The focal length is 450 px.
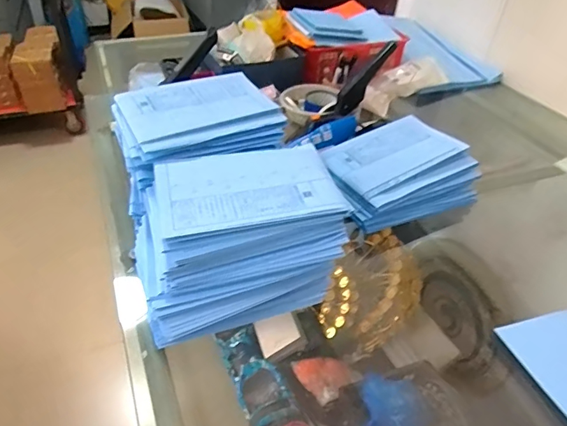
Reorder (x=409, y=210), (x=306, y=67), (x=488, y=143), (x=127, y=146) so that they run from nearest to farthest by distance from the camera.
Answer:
1. (x=127, y=146)
2. (x=409, y=210)
3. (x=306, y=67)
4. (x=488, y=143)

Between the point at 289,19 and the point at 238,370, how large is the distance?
3.999ft

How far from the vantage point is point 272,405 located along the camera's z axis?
1.44 metres

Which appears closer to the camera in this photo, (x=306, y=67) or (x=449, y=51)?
(x=306, y=67)

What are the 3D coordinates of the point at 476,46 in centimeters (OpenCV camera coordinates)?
(80.2, -69.5, 202.9)

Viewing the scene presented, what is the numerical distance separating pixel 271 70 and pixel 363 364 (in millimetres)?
1070

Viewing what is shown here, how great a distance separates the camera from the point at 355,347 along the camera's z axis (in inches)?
65.23

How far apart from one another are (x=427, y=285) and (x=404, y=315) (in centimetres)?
70.6

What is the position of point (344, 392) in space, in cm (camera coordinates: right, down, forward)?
(18.9, 55.9, 140.1)

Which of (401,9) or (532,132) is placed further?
(401,9)

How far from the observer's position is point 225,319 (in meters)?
0.73

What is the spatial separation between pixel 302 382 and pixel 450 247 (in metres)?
0.99

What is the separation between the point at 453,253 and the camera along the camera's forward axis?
2.12 m

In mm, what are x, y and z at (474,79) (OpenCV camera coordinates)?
(648, -453, 1647)

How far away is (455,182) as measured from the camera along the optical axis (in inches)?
40.70

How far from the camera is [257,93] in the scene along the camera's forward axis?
0.97 meters

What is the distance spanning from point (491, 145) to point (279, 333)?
996mm

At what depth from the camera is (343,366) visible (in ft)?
5.41

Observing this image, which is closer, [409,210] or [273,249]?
[273,249]

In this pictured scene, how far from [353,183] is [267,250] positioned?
0.35 m

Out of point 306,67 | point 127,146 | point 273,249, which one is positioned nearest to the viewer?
point 273,249

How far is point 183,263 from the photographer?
27.16 inches

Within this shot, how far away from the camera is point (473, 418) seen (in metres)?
2.09
